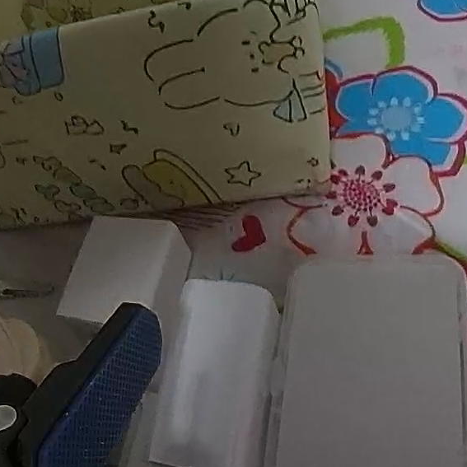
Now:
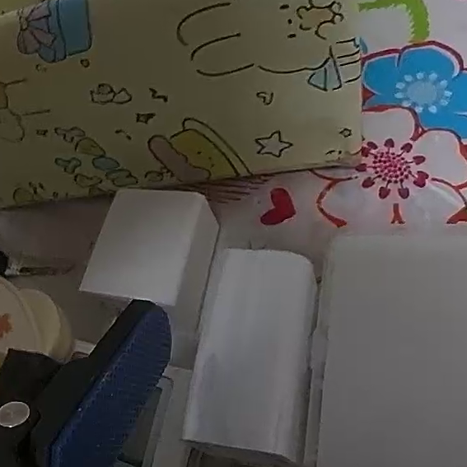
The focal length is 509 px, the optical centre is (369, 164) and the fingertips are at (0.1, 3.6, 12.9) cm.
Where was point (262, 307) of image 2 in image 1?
[223, 336]
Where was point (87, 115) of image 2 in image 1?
[63, 145]
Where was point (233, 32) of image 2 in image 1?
[197, 67]
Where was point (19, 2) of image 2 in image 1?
[0, 32]
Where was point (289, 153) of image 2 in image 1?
[258, 182]
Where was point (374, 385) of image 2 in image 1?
[331, 413]
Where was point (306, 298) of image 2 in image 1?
[267, 327]
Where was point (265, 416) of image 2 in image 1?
[225, 440]
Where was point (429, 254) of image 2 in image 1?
[388, 284]
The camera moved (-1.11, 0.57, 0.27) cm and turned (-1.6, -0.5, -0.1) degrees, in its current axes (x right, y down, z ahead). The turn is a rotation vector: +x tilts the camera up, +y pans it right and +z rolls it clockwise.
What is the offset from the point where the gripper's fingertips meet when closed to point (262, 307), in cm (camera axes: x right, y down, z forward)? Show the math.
In image 1: (223, 336)
Lens distortion: too large to triangulate
Depth ≈ 13.1 cm
Right of the camera ≈ -2.9 cm
Down from the camera ≈ 3.9 cm
From the fingertips = (right, down, depth) - fingertips = (-2.9, 3.9, 13.1) - (0.1, 3.6, 12.9) = (-3.0, 0.3, 0.2) cm
Would the fingertips close on that exact spot? maybe
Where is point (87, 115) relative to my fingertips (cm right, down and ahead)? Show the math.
In image 1: (63, 145)
Lens distortion: too large to triangulate
Depth ≈ 16.5 cm
Right of the camera ≈ -10.3 cm
Down from the camera ≈ -1.8 cm
From the fingertips = (right, down, depth) - fingertips = (-10.3, -1.8, 16.5) - (0.1, 3.6, 12.9) = (-10.4, -5.4, 3.6) cm
Would the fingertips close on that exact spot? no
